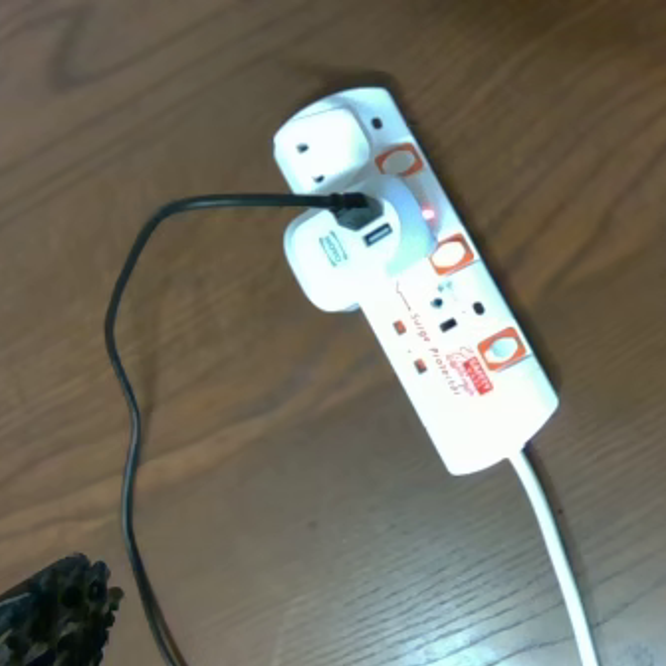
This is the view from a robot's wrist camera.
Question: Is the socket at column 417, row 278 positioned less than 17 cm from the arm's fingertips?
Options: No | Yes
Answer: No

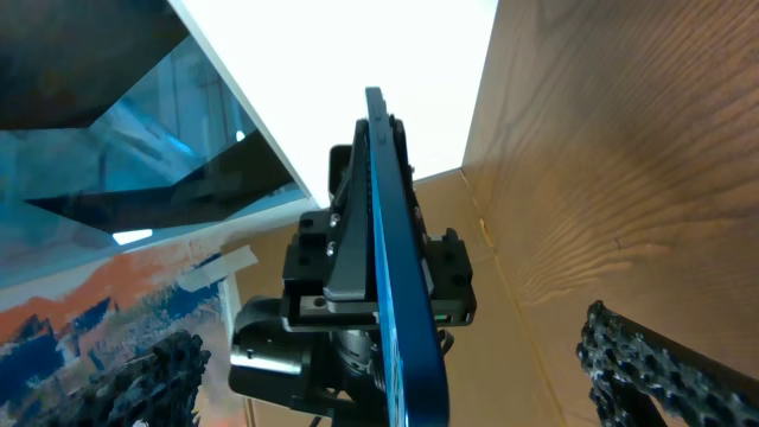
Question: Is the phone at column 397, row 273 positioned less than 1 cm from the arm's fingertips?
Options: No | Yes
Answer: No

